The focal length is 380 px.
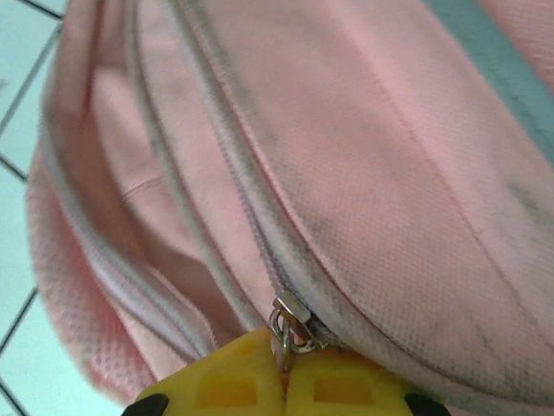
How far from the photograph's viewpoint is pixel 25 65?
10.03 inches

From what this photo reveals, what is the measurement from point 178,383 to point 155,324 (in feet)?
0.21

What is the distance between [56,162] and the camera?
0.484 ft

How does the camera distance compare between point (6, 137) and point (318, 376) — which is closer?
point (318, 376)

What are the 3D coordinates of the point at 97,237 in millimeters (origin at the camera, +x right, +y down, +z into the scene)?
(-65, 11, 135)

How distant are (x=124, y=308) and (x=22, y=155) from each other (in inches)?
6.60

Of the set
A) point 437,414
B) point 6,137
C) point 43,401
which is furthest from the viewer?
point 6,137

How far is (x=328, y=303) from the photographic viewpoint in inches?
3.21

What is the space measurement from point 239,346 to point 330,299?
22 mm

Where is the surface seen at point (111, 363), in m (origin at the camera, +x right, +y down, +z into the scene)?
(-0.058, 0.055, 0.130)

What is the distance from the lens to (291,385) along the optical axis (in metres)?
0.07

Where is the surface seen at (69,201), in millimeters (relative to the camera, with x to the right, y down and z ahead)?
(-78, -3, 141)

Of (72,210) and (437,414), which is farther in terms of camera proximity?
(72,210)

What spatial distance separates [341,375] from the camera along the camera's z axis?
0.07 metres

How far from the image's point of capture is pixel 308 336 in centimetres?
8.3

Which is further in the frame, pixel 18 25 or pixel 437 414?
pixel 18 25

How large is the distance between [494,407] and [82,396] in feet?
0.63

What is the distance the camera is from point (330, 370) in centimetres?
7.0

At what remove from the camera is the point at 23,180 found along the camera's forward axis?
0.769 feet

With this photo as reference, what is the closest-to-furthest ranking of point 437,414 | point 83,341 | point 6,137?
point 437,414, point 83,341, point 6,137

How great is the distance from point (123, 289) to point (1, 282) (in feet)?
0.48

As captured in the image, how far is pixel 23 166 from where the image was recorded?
23.7cm
